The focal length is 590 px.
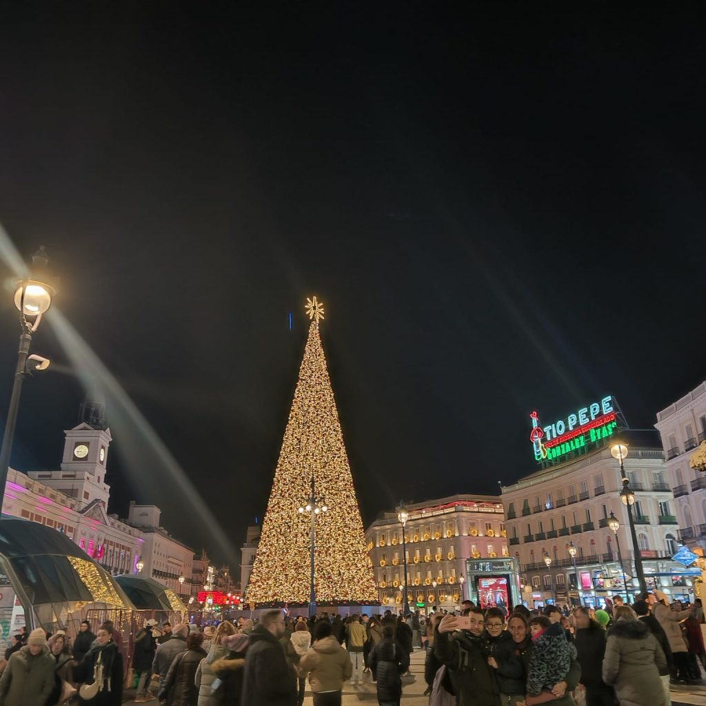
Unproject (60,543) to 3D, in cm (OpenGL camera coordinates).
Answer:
(-770, -502, -1552)

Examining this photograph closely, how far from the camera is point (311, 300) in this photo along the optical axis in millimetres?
35844

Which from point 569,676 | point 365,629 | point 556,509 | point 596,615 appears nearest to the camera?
point 569,676

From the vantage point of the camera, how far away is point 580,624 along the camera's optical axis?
720 centimetres

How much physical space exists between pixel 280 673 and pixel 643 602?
6191 millimetres

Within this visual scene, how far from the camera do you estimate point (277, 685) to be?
512 centimetres

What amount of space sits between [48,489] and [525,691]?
59038mm

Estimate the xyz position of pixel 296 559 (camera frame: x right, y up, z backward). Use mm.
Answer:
(-2845, -10329, -29500)

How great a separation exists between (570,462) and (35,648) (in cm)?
6069

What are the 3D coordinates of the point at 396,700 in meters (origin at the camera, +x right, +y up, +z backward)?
(0.61, -4.86, -8.25)

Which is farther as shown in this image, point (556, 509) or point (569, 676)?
point (556, 509)

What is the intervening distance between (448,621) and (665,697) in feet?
10.2

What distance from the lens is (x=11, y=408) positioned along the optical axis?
8.45m

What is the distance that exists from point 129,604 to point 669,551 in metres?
48.8

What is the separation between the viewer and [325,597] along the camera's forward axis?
2880cm

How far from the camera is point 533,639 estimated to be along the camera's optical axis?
219 inches

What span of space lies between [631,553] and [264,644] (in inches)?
2091

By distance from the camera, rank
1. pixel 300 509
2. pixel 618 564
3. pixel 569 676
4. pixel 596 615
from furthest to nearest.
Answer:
pixel 618 564, pixel 300 509, pixel 596 615, pixel 569 676

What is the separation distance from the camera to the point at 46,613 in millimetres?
12414

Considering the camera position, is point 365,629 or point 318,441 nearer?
point 365,629

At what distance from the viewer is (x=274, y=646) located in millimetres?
5297

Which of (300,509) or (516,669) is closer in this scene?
(516,669)

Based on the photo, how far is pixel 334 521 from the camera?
1180 inches
